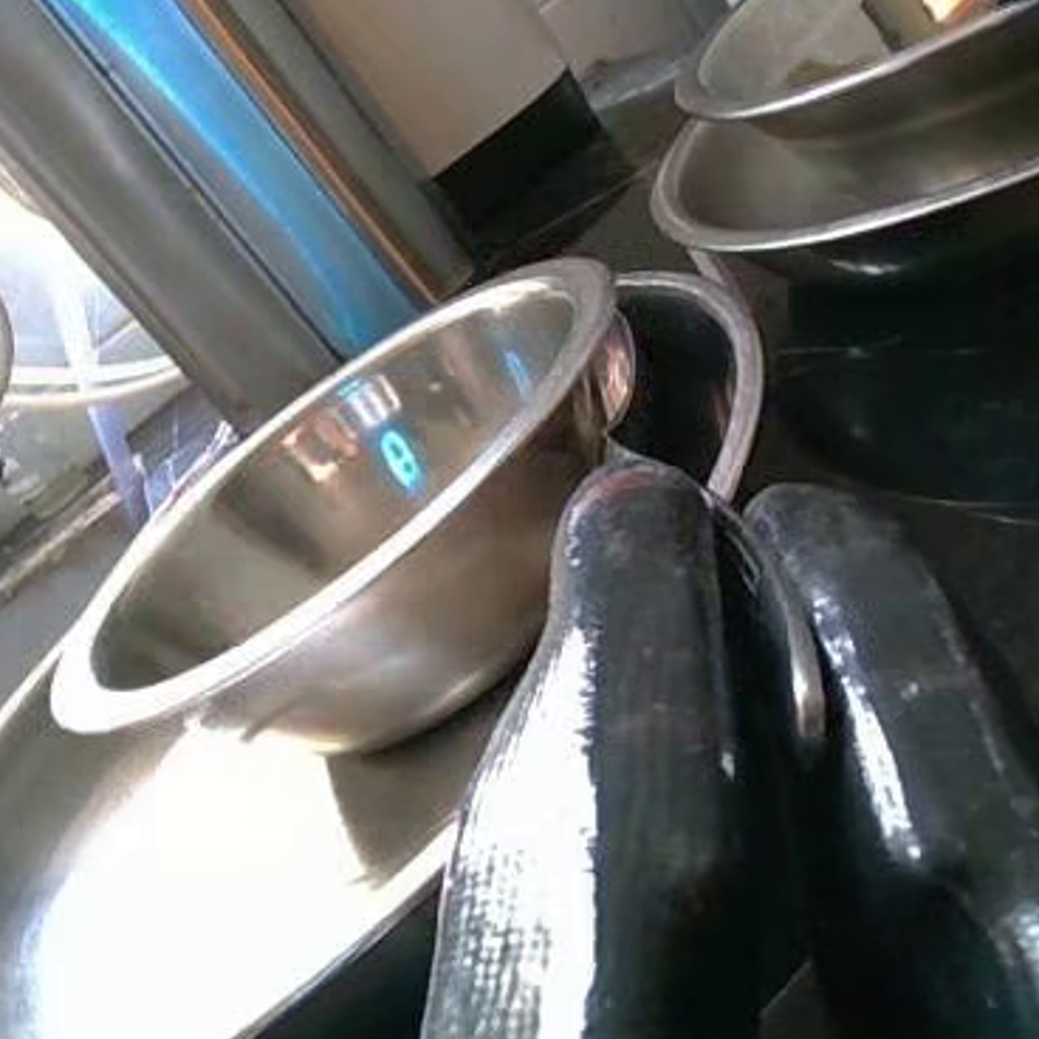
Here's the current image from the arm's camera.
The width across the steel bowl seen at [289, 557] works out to 9.3 centimetres.
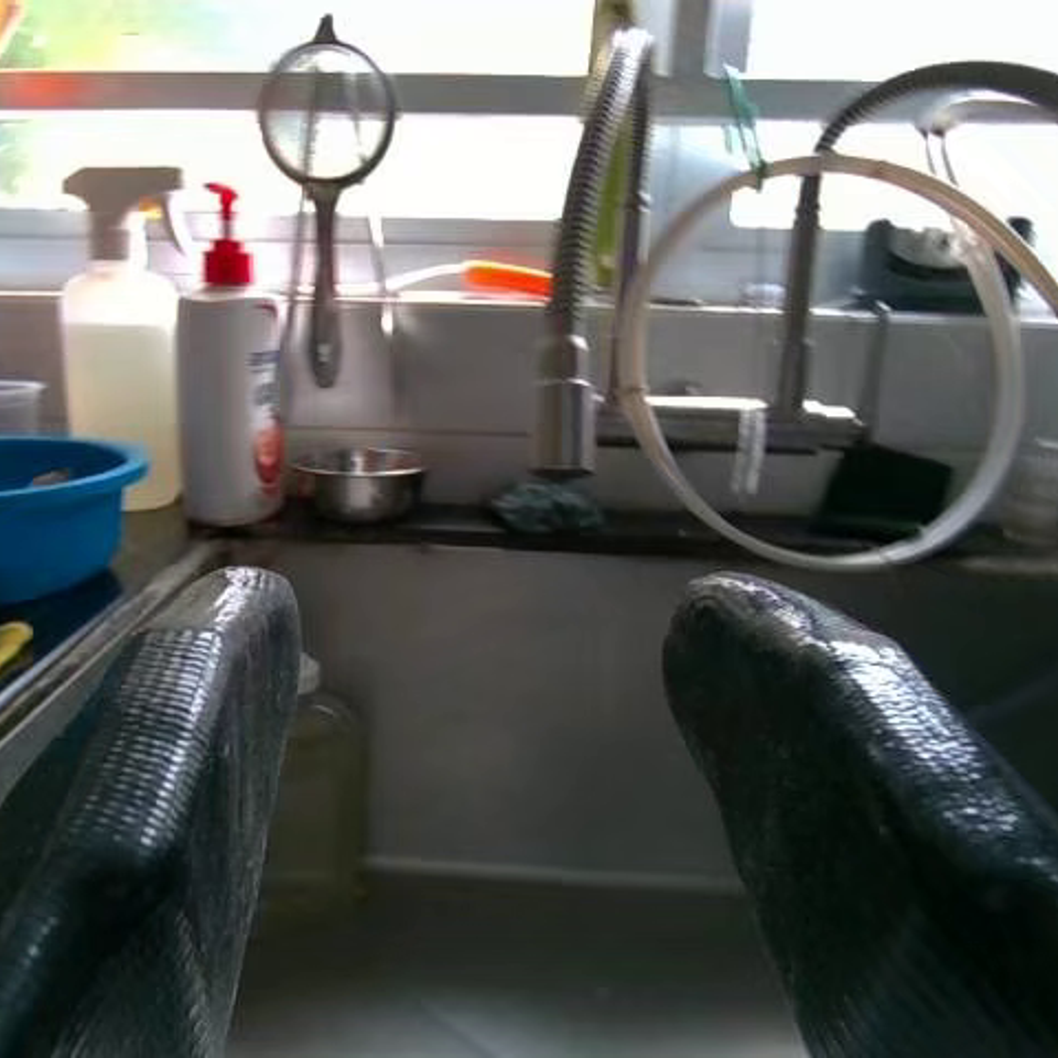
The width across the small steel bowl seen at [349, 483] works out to 7.4 centimetres.
